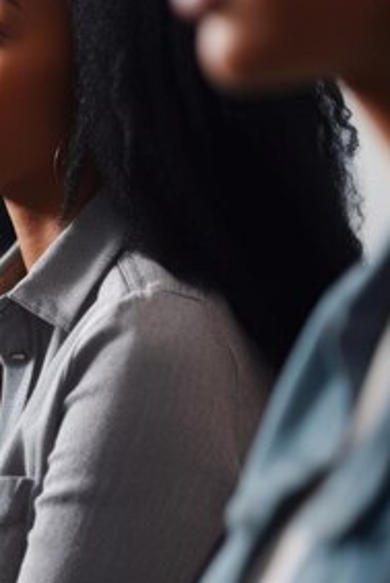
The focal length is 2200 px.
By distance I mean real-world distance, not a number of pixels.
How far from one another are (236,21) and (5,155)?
2.33 ft

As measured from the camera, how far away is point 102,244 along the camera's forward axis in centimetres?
160

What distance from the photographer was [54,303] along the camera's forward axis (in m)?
1.60

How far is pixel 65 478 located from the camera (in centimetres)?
145

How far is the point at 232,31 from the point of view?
954 millimetres

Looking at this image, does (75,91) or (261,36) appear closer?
(261,36)

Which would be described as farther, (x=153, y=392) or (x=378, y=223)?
(x=378, y=223)

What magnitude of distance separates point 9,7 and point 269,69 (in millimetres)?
709

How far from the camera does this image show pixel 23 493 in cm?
154

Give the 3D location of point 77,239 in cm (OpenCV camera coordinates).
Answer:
(-9, -4, 161)

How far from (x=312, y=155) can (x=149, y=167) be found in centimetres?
13

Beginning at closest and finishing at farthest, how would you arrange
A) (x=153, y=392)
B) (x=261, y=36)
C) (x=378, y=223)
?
(x=261, y=36)
(x=153, y=392)
(x=378, y=223)

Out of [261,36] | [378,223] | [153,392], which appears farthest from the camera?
[378,223]

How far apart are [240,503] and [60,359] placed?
0.57 metres

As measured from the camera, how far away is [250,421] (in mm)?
1520

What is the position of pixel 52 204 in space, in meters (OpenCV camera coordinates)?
(-0.11, -0.07, 1.67)

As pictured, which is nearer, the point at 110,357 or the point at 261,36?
the point at 261,36

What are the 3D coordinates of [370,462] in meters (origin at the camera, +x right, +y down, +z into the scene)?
(0.07, 0.07, 0.88)

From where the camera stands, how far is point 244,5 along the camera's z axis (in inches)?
37.2

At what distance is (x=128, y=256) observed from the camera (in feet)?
5.18

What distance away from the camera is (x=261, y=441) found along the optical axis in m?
1.04

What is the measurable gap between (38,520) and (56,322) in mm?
183

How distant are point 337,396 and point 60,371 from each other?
1.82 ft
